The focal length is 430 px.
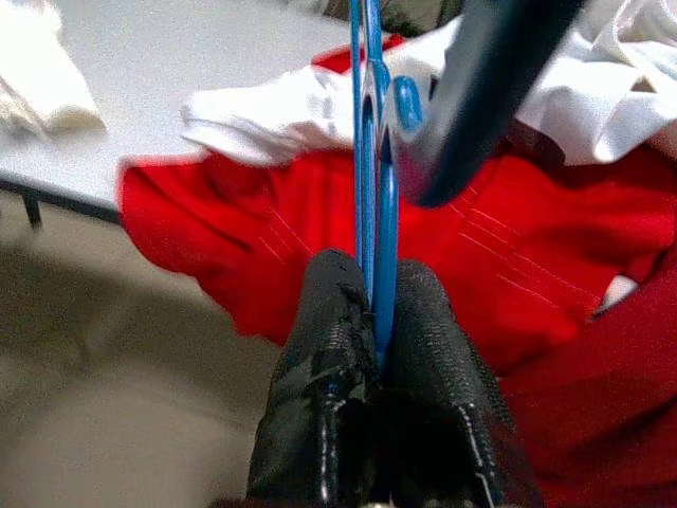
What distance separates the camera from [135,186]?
10.00 inches

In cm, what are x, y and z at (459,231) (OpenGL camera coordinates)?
(6.6, 1.1, -22.2)

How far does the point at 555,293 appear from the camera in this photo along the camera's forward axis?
21.5 centimetres

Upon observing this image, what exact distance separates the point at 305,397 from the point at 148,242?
21.9 centimetres

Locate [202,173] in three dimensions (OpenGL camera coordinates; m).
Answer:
(-0.083, 0.050, -0.270)

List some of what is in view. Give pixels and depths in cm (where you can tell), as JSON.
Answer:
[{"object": "red garment", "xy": [550, 254], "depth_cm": 21.5}, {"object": "blue hanger", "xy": [367, 138]}]

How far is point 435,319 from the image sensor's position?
67mm

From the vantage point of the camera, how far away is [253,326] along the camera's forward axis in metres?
0.255

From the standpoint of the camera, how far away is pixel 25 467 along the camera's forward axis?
2.597 feet

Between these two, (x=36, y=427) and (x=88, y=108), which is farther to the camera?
(x=36, y=427)

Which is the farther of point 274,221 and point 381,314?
point 274,221

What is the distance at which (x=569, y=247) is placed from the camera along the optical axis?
0.707ft

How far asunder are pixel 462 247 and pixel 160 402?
860mm

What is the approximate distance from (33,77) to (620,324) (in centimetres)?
41.7

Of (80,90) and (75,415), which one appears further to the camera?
(75,415)

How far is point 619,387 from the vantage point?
0.214 meters

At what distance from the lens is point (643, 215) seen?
0.211 meters

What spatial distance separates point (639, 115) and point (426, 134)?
0.629 feet
